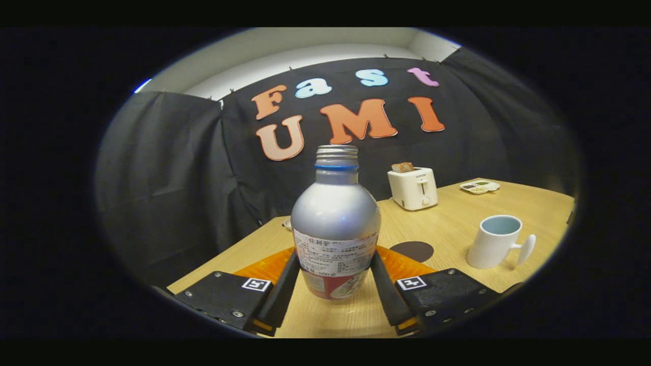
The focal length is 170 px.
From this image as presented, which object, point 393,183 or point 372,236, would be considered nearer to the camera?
point 372,236

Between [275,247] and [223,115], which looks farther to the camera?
[223,115]

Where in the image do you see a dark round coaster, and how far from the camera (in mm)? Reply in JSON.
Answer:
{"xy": [412, 251], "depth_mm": 314}

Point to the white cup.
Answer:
[496,241]

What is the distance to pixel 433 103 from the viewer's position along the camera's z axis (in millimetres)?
690

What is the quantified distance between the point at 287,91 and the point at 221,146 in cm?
58.9

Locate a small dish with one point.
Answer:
(480, 186)

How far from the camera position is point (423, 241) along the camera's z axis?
0.338 m

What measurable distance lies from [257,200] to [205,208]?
0.350 meters

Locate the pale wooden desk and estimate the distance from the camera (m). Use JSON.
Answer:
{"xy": [458, 218], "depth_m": 0.365}

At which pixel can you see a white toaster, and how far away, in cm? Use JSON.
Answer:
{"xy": [412, 188], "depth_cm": 51.9}

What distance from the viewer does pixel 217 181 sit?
0.863m

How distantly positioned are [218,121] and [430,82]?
4.672ft

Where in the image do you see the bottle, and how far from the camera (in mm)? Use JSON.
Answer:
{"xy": [335, 229], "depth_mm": 95}

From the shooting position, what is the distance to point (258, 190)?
3.294 feet

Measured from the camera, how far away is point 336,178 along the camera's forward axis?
0.104 metres

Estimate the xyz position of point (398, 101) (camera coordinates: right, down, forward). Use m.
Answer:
(0.383, -0.555, 0.738)

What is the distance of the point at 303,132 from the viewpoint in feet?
2.872

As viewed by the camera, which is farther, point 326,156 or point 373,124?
point 373,124

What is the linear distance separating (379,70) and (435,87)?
36.1cm

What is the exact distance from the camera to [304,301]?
0.731ft

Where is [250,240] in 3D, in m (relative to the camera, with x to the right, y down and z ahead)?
(-0.328, 0.244, 0.614)

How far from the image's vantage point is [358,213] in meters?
0.099
